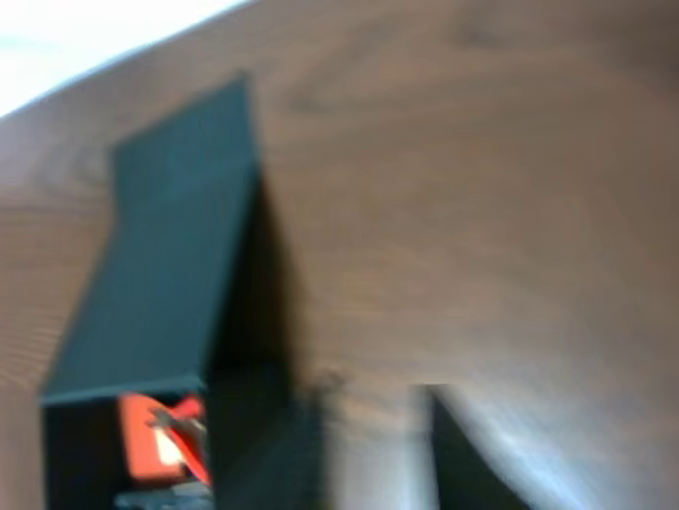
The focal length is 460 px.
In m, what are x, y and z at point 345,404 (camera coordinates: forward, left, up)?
(0.320, -0.005, -0.104)

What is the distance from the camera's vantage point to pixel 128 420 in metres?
0.427

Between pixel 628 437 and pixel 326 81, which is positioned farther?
pixel 326 81

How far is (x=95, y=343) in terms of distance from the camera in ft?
1.249

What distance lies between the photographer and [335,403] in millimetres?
325

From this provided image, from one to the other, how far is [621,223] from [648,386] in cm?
8.4

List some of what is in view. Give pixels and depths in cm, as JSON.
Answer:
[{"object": "container", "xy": [167, 284], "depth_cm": 35.9}]

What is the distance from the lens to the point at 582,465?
235 millimetres

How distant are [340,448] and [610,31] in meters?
0.306

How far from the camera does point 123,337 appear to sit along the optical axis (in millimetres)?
359

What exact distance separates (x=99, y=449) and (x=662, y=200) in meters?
0.458

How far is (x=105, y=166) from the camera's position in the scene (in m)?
0.495

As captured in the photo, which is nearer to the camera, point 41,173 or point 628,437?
point 628,437

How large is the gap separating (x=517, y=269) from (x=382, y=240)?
0.298 feet

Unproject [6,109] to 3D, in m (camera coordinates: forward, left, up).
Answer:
(0.615, 0.423, 0.185)

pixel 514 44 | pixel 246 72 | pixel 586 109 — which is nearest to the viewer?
pixel 586 109

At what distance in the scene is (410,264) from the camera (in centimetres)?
29.6

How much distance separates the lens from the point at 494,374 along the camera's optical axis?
264 millimetres
